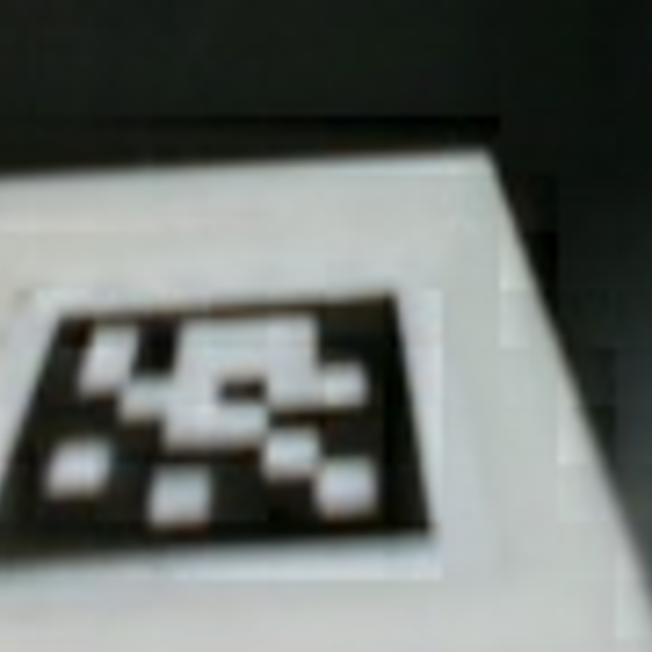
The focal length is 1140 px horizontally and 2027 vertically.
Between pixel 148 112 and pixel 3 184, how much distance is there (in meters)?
0.011

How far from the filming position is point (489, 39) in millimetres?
83

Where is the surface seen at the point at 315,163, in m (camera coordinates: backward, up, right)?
(-0.085, 0.007, -0.001)

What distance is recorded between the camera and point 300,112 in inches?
3.33

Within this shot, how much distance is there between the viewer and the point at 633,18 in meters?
0.083

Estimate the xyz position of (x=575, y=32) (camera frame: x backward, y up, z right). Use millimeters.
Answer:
(-83, 12, 18)

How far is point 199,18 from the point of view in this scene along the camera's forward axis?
8.3 centimetres

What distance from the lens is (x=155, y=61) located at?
0.275 feet

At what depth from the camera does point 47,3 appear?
83mm

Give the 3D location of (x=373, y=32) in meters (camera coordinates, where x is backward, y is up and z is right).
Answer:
(-0.083, 0.012, 0.003)

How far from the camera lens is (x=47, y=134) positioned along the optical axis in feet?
0.278

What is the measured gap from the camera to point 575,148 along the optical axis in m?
0.085

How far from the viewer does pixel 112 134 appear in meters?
0.085
